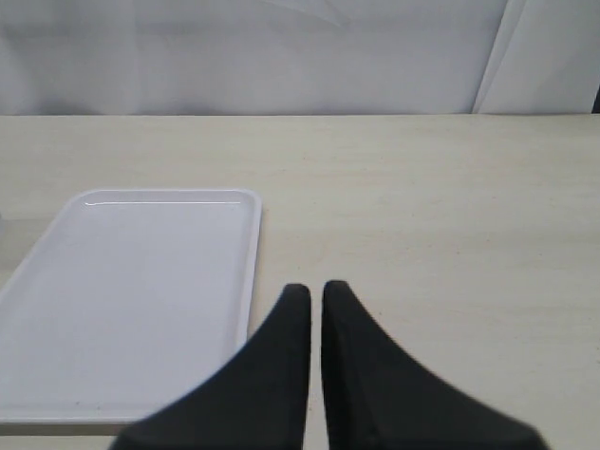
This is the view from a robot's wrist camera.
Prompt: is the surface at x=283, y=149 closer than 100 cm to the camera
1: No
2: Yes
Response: 2

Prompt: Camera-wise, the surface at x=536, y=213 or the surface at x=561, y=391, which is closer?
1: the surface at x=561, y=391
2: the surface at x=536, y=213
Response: 1

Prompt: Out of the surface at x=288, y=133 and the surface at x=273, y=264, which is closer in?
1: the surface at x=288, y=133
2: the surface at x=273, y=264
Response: 2

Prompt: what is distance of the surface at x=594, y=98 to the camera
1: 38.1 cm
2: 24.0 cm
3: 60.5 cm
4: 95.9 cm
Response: 3

